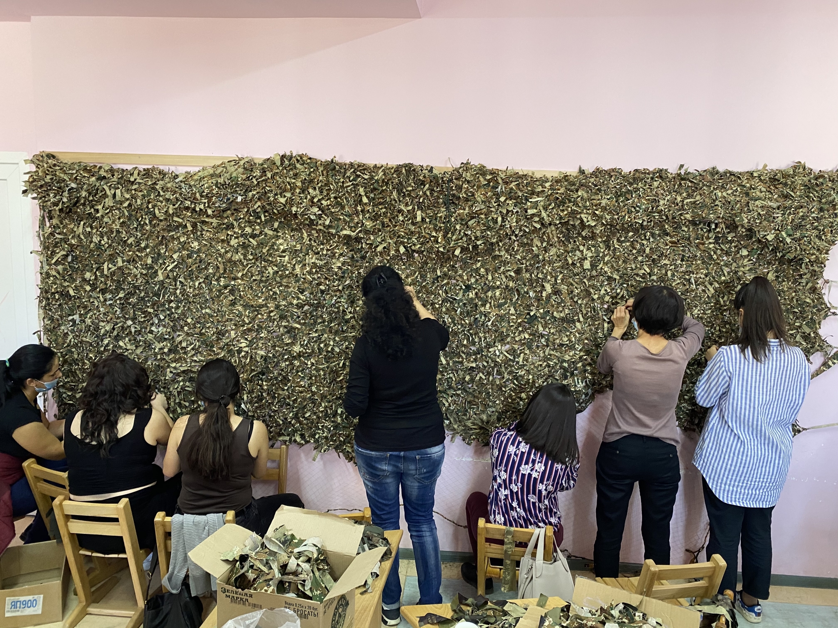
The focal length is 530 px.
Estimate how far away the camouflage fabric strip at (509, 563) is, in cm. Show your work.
Endpoints: (508, 526), (508, 592)
Physical size ≈ 24.2 cm
Size in pixels = 592 - 526 = 66 px
Distance = focal length · physical size / size in pixels = 530 · 24.2 / 66 = 194.3 cm
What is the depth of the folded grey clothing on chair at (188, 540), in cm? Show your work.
Endpoints: (208, 513), (198, 596)
Physical size ≈ 31.7 cm
Size in pixels = √((208 - 198)² + (596 - 513)²) = 84 px
Distance = focal length · physical size / size in pixels = 530 · 31.7 / 84 = 200.0 cm
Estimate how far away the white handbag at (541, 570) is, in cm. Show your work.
Endpoints: (538, 528), (538, 597)
Physical size ≈ 23.3 cm
Size in pixels = 597 - 528 = 69 px
Distance = focal length · physical size / size in pixels = 530 · 23.3 / 69 = 179.0 cm
